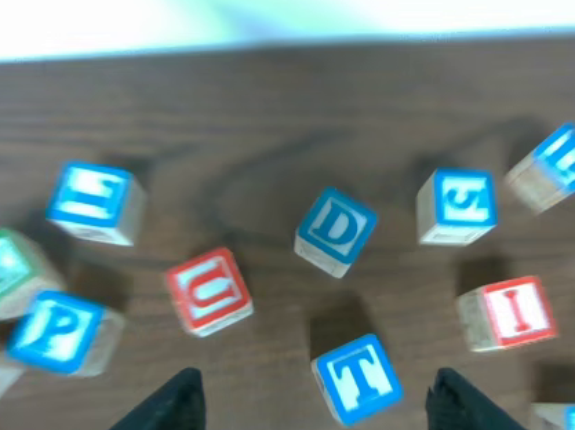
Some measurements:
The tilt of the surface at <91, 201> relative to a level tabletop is 0°.
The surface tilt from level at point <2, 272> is 5°.
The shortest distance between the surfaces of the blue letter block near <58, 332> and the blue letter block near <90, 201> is 2.9 centimetres.
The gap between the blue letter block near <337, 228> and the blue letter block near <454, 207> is 2.8 centimetres.
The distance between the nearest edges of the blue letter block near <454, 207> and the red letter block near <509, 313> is 2.4 centimetres.
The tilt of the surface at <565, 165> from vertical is 88°.
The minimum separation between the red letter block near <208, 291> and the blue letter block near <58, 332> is 2.8 centimetres.
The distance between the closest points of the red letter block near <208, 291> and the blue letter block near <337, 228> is 3.0 centimetres.
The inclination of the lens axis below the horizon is 71°.
